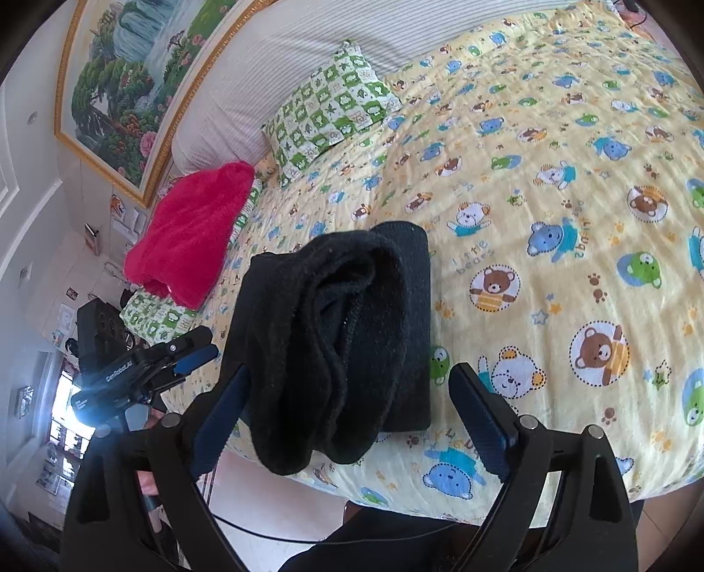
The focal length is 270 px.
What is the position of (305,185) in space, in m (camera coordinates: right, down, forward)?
(-0.088, -0.209, 0.506)

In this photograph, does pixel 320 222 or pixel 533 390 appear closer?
pixel 533 390

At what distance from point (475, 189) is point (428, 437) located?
0.182 meters

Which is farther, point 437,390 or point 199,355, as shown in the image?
point 199,355

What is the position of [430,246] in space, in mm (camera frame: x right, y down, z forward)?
(62, -34, 200)

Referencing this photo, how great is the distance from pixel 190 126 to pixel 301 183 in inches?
20.92

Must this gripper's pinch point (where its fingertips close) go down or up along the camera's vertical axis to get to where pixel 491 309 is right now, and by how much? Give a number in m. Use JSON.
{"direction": "up", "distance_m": 0.026}

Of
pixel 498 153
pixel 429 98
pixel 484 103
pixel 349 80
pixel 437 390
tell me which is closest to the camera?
pixel 437 390

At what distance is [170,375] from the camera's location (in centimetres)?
25.4

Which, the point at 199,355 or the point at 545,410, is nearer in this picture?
the point at 545,410

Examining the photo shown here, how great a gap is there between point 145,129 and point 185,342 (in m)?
1.327

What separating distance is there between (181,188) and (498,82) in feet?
2.618

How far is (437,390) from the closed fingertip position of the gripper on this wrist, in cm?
5.1

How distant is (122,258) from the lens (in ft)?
6.852

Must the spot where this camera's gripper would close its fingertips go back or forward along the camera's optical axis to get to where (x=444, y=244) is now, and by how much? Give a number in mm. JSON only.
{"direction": "forward", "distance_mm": 61}

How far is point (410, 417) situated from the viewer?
126 mm

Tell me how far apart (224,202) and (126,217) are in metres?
1.617

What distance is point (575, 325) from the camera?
0.094 metres

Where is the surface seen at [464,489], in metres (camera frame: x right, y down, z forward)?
(0.059, 0.102, 0.102)

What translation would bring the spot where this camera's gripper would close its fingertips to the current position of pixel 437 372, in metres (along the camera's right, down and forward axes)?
(0.048, 0.010, 0.014)

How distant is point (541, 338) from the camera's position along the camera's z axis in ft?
0.347

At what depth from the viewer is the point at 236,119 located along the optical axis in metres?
0.619

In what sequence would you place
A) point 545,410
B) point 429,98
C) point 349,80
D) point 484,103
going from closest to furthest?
point 545,410
point 484,103
point 429,98
point 349,80

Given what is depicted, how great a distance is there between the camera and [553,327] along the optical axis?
0.103 meters

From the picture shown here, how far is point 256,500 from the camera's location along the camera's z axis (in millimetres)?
1071

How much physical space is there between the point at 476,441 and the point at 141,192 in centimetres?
186.2

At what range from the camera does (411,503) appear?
127mm
